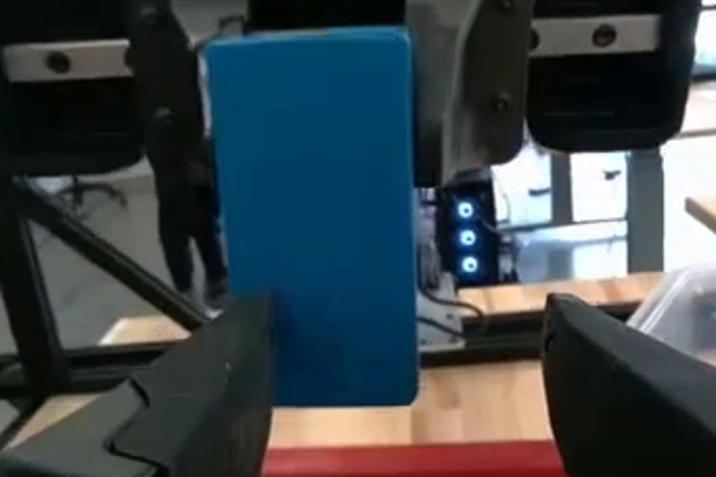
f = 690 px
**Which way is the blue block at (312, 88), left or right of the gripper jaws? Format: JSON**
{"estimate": "left"}

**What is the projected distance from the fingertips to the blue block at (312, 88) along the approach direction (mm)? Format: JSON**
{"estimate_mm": 5}

